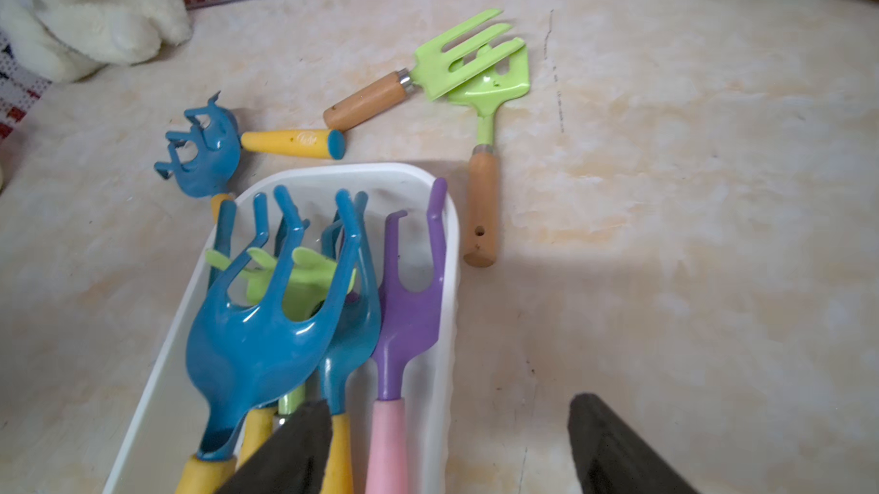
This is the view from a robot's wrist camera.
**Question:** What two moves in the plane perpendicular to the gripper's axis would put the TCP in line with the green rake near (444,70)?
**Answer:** left by 0.2 in, then up by 3.3 in

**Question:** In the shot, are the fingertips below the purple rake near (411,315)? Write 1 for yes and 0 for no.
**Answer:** 1

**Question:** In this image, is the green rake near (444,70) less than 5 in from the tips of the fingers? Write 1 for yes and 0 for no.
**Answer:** 0

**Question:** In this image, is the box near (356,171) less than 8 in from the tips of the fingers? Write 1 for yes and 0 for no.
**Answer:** 1

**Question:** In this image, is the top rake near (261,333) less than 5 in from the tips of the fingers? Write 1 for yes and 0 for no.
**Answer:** 1

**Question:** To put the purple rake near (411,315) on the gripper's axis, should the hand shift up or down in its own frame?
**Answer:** down

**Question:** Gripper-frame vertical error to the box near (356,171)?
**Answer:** up by 1.2 in

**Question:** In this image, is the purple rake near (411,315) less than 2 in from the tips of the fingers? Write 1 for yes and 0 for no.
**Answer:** 0

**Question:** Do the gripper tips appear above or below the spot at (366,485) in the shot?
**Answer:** above

